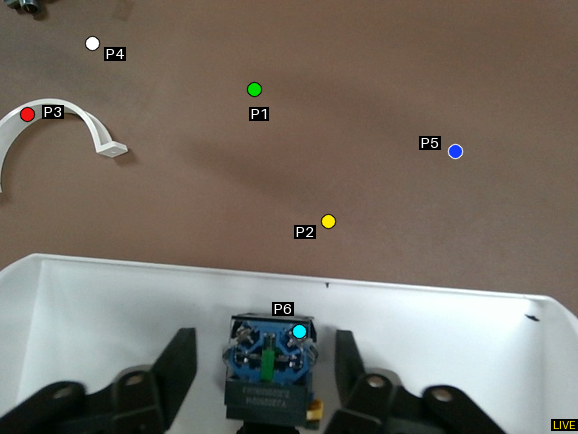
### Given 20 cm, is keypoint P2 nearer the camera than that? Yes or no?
No.

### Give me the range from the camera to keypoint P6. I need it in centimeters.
~14.4 cm.

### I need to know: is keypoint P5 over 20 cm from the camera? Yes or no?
Yes.

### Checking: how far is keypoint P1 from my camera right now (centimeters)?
~41.5 cm.

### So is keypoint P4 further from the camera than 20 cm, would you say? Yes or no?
Yes.

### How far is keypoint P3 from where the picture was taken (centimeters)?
~43.4 cm.

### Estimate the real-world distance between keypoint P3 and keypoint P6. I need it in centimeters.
~47.6 cm.

